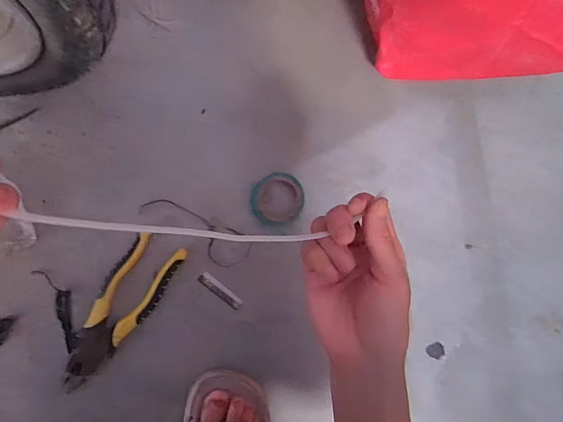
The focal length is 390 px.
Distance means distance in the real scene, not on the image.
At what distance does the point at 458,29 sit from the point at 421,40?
3.5 cm

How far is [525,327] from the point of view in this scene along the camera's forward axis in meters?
0.542

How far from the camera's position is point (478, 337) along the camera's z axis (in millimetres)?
519

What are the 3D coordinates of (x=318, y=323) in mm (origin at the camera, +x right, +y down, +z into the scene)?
(26, 81, 284)

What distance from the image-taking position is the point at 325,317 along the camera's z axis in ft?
0.922

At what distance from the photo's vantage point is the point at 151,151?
43.4 centimetres

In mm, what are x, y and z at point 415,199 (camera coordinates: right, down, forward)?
(169, -15, 511)

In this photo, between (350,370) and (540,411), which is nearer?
(350,370)

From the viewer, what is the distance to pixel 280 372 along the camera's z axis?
47.1 cm

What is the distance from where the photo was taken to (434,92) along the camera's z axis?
51.9cm

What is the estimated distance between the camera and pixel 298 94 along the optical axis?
1.554ft

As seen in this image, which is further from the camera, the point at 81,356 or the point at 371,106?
the point at 371,106

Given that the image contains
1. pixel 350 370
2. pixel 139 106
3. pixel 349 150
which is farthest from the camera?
pixel 349 150

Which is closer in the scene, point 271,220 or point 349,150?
point 271,220

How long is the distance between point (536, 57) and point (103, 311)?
0.528 metres

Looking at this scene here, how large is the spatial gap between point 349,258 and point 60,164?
13.33 inches

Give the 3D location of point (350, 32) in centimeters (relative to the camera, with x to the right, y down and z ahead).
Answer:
(8.4, -22.2, 49.1)

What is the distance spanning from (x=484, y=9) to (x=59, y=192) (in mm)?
458

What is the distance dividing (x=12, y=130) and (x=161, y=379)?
32.2 centimetres

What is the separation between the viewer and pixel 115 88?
42.6 cm

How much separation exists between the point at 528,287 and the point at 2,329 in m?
0.658

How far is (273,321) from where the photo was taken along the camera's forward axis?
46.2 centimetres

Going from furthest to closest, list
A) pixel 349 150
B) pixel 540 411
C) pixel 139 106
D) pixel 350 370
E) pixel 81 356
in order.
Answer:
pixel 540 411 > pixel 349 150 > pixel 139 106 > pixel 81 356 > pixel 350 370
